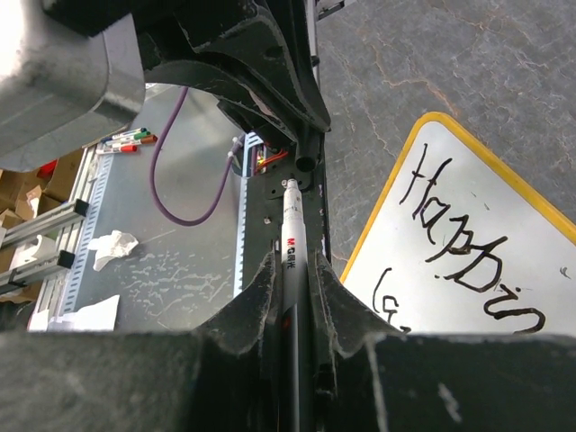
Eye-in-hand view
Q: Depth ordering question: the surface at (62,168) in front of the surface at (540,229) relative to the camera? Format: JSON
A: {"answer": false}
Q: Between the surface at (540,229) and the surface at (258,144), what's the distance? (Unit: centimetres) Format: JSON
A: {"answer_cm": 44.3}
Q: Does the surface at (32,229) lie farther from the camera than the surface at (173,265)? Format: JSON
A: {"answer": true}
Q: How far away does the surface at (328,178) sit from the point where this was shot? (Unit: centimetres) Format: JSON
A: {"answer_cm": 48.5}
Q: I want to know how far the surface at (208,165) is from the surface at (32,229). (Unit: centimetres) Format: JSON
A: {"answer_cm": 45.7}
